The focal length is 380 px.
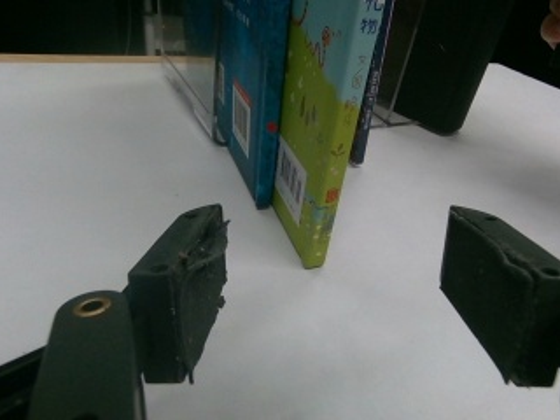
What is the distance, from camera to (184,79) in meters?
0.324

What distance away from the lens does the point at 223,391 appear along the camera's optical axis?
13.9cm

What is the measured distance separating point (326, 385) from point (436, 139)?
0.273 meters

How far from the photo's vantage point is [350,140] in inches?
6.00

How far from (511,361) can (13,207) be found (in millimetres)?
224

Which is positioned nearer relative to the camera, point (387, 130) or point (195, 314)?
point (195, 314)

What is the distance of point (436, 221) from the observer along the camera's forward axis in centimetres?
24.3

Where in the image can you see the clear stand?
[189, 79]

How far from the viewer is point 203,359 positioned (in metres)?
0.149

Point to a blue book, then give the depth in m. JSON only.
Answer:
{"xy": [251, 97], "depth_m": 0.209}

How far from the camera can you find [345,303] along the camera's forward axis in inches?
7.12

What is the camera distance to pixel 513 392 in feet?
0.499

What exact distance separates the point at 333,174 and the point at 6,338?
0.449ft

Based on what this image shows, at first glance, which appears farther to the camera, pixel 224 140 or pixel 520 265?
pixel 224 140

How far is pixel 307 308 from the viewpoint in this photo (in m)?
0.175

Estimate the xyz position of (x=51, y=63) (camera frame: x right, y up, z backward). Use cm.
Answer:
(-21.1, 13.5, -36.0)

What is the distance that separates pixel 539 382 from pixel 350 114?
0.341 feet

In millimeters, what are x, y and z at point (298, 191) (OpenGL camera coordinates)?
(9, 9, -188)

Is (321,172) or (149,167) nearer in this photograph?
(321,172)
